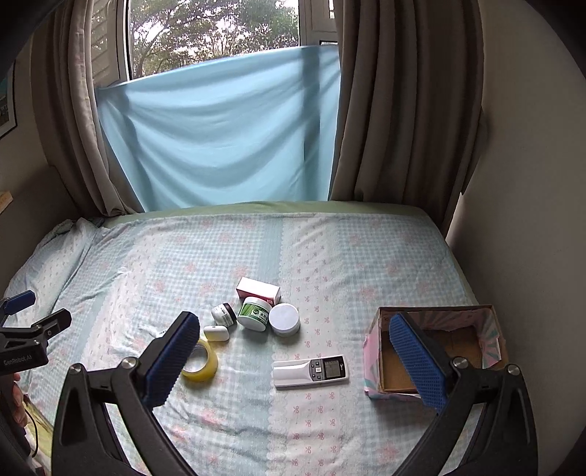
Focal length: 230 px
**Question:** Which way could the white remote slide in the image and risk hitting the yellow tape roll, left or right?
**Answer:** left

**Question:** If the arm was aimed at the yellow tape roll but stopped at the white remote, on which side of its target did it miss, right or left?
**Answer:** right

